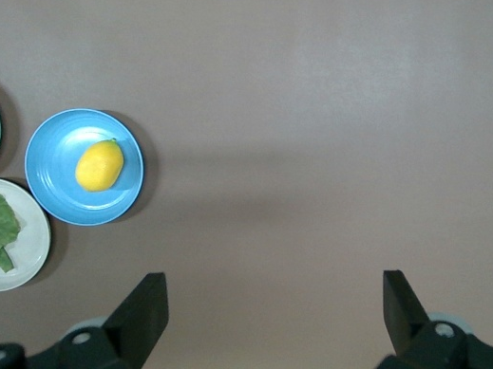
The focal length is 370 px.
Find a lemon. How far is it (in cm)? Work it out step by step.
Location: (101, 162)
Edge pixels: (81, 185), (119, 148)
Size in pixels = √((119 - 81)² + (185 - 148)²) = 53 px
Real size ≈ 8.1 cm
Distance = focal length × real size / size in pixels = 370 × 8.1 / 53 = 56.5 cm
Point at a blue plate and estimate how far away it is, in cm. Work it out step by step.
Location: (61, 140)
Edge pixels: (25, 167), (142, 167)
Size in pixels = 142 - 25 = 117 px
Real size ≈ 19.4 cm
Distance = focal length × real size / size in pixels = 370 × 19.4 / 117 = 61.4 cm
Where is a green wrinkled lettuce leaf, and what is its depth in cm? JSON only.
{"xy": [6, 222], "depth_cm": 63.8}
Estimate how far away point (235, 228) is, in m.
0.65
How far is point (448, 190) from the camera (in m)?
0.64
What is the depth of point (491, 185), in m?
0.64
